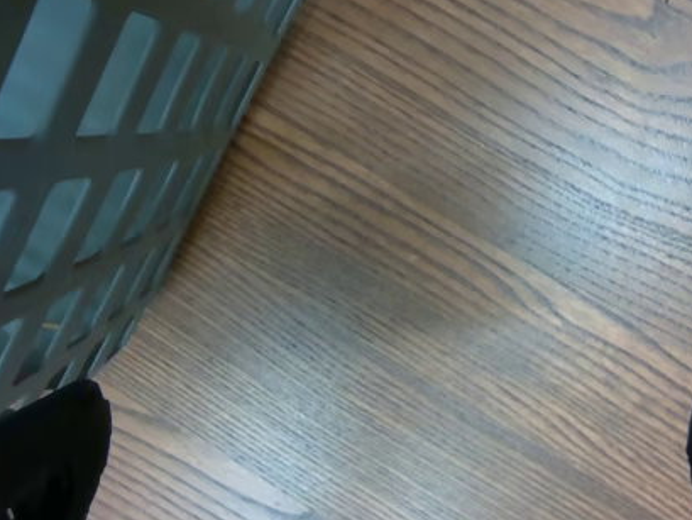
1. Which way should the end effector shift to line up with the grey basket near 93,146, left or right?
Left.
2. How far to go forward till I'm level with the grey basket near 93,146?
1.6 in.
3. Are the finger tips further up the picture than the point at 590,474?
Yes.
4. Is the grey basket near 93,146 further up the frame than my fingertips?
Yes.
